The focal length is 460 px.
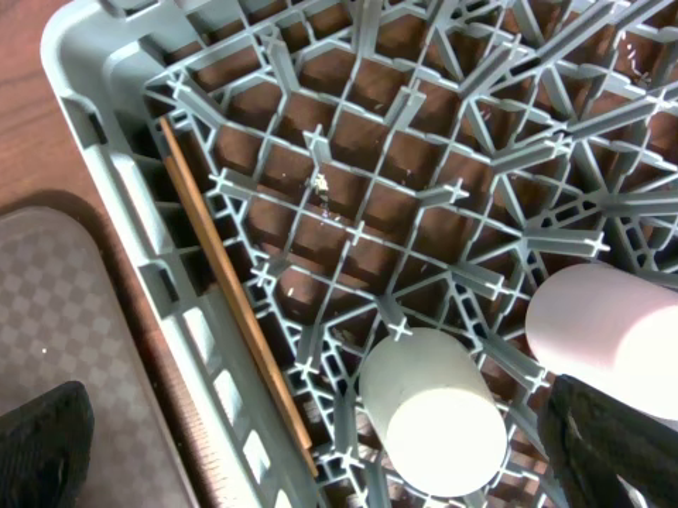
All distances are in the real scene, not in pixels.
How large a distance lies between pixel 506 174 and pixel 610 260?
0.090 meters

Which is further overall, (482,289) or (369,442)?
(369,442)

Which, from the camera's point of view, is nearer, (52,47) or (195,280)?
(52,47)

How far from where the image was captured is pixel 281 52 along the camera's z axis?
26.3 centimetres

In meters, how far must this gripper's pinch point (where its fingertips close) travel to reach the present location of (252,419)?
0.188

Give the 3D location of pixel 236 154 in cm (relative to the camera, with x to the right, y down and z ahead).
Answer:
(-7.3, -7.1, 32.0)

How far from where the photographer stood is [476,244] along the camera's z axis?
1.048 feet

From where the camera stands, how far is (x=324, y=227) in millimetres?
323

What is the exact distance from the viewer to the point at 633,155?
302mm

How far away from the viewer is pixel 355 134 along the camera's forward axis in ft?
1.048

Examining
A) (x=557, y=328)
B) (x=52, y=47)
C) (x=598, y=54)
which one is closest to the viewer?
(x=52, y=47)

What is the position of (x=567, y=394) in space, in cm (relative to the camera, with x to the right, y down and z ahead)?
(4.4, 2.7, 9.1)

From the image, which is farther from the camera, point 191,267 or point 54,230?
point 54,230

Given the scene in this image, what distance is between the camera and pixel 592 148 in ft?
1.015

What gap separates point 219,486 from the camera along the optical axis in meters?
0.335

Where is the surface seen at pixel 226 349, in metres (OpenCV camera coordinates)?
(-0.068, 0.058, 0.274)

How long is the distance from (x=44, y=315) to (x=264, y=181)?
7.63 inches

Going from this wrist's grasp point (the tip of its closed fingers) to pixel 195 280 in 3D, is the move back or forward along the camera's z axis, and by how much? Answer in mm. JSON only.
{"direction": "forward", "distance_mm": 185}

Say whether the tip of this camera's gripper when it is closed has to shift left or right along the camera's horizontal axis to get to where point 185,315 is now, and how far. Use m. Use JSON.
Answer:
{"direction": "left", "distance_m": 0.076}

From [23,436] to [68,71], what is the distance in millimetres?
222

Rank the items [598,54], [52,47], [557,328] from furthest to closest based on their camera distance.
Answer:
[598,54] > [557,328] > [52,47]

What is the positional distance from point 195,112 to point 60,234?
0.458 feet

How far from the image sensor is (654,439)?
0.071m

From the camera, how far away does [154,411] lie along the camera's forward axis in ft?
1.080

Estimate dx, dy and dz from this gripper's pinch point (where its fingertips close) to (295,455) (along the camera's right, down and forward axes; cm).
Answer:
(-2.3, 10.3, 21.7)

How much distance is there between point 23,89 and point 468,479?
38.7 centimetres

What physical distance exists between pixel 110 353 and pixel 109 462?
8.4 centimetres
